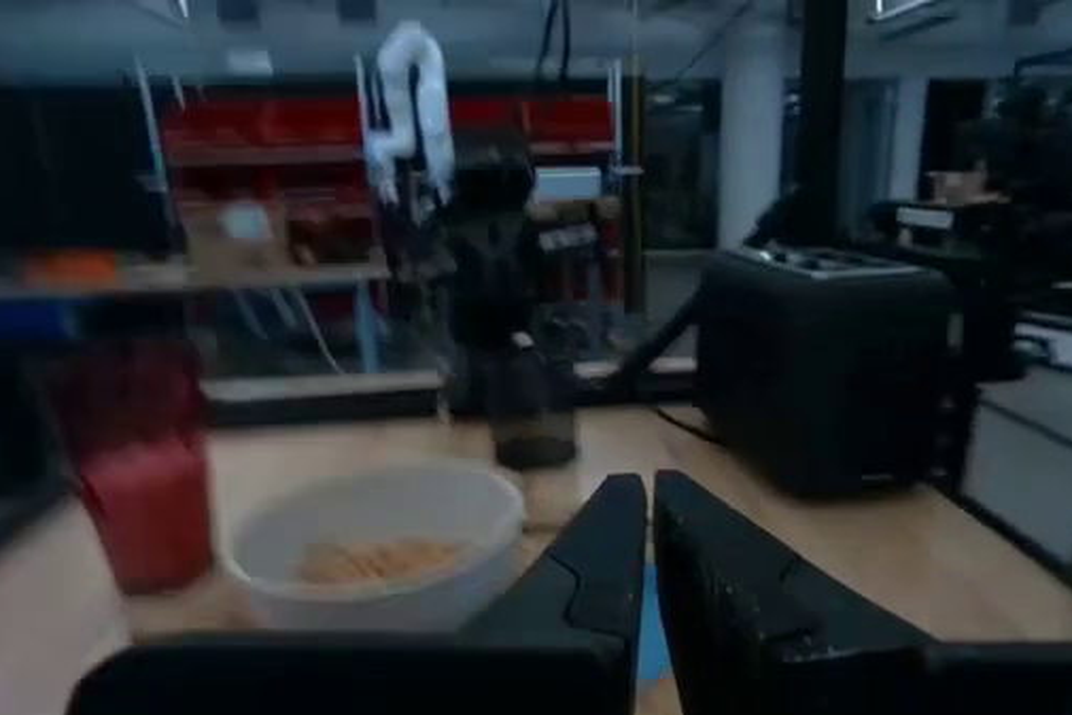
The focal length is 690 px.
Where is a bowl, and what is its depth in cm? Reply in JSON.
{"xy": [451, 501], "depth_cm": 42.5}
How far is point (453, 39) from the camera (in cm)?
467.0
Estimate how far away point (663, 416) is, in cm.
74.7
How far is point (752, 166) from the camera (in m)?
5.502
